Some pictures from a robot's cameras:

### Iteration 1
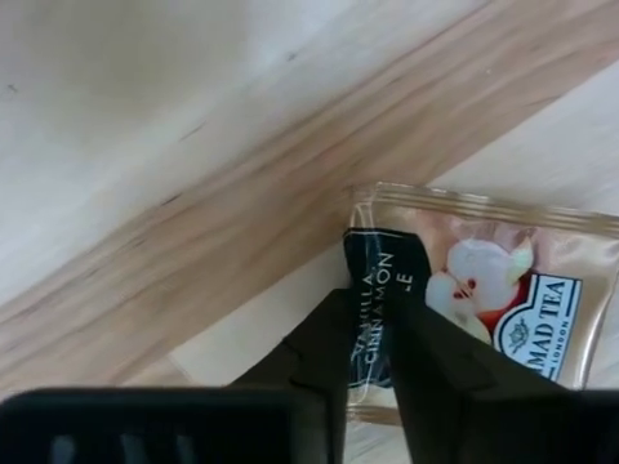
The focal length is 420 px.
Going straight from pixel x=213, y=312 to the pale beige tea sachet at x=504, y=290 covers 7cm.
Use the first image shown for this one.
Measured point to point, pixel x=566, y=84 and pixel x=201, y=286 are 9cm apart.

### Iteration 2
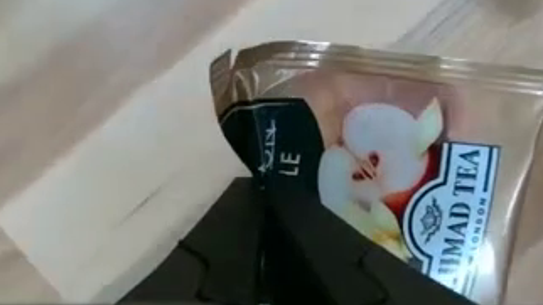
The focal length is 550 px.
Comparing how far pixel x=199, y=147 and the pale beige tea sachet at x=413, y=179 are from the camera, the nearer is the pale beige tea sachet at x=413, y=179.
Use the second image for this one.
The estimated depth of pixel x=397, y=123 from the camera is 11cm.

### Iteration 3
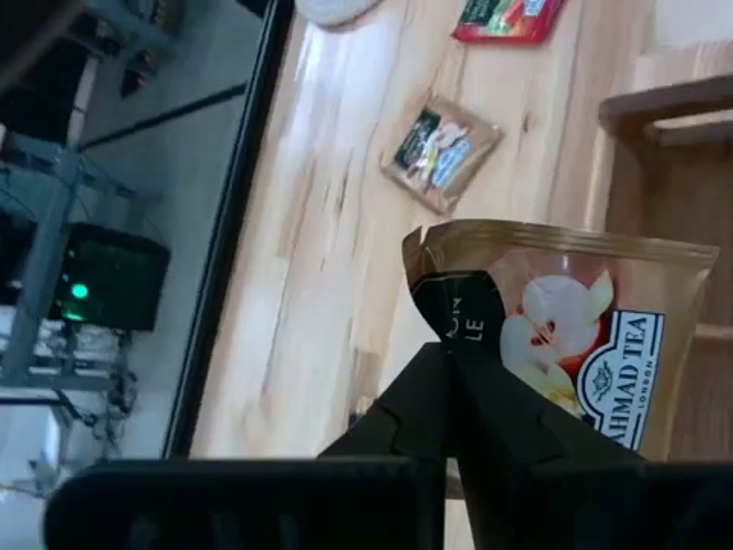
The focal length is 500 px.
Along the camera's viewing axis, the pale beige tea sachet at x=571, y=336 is 10cm out.
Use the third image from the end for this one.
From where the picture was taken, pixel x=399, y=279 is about 9cm away.

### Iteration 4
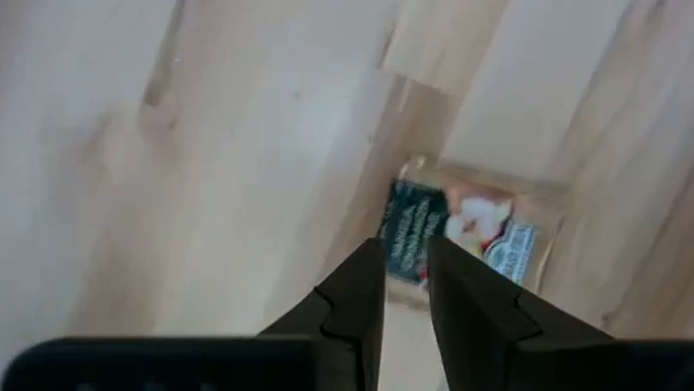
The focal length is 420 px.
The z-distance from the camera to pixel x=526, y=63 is 16cm.

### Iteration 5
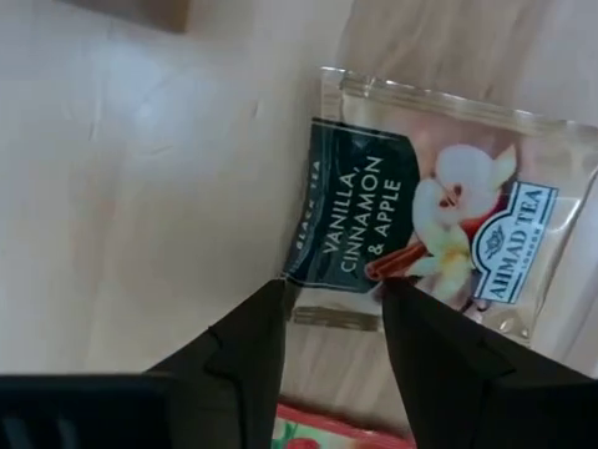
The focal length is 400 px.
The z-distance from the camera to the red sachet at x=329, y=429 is 12cm.
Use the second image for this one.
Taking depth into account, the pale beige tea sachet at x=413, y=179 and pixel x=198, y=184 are 9cm apart.
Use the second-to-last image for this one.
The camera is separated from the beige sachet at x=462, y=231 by 18cm.
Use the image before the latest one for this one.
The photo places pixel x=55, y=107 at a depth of 20cm.
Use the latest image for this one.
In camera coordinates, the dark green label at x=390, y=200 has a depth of 10cm.
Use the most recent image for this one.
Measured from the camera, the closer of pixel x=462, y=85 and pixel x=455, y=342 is pixel x=455, y=342.
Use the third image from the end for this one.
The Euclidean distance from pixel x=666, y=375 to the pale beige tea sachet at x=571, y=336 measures 2cm.
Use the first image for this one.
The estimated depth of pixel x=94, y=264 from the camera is 10cm.
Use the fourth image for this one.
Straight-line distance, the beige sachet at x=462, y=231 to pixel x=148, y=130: 14cm.
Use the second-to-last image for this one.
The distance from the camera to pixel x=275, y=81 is 18cm.
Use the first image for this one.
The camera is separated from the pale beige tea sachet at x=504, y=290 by 9cm.
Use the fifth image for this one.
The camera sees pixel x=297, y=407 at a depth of 12cm.
